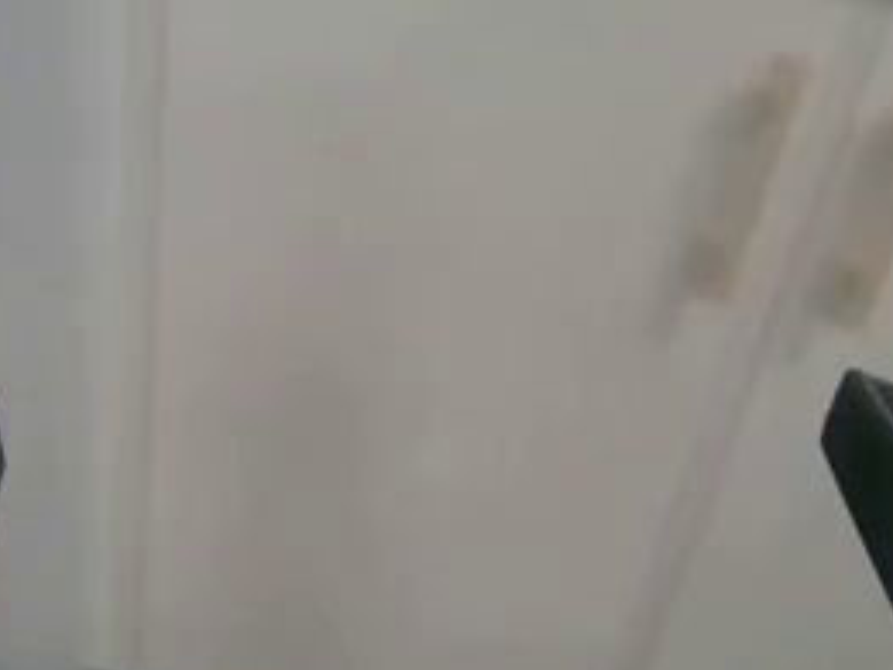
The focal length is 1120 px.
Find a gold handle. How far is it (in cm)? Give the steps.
Pixel: (771, 111)
Edges: (708, 297), (791, 56)
Span in pixels = sqrt((791 - 708)**2 + (297 - 56)**2) = 255 px
Physical span ~ 14.7 cm
Depth = focal length * physical span / span in pixels = 1120 * 14.7 / 255 = 64.6 cm
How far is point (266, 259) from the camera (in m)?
0.735
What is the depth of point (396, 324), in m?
0.746
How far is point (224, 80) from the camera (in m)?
0.678
